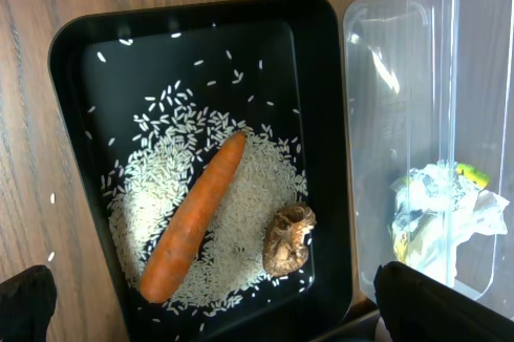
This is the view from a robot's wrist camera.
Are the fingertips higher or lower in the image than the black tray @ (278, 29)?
Lower
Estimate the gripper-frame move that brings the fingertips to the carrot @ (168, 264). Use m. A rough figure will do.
Left 0.03 m, down 0.09 m, forward 0.11 m
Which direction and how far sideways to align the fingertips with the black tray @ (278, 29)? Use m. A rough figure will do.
Right 0.05 m
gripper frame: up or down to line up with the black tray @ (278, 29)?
Up
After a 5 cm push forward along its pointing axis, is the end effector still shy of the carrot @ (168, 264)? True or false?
True
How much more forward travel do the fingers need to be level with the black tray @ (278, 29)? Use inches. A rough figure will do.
8 in
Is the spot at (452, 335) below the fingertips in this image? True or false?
True
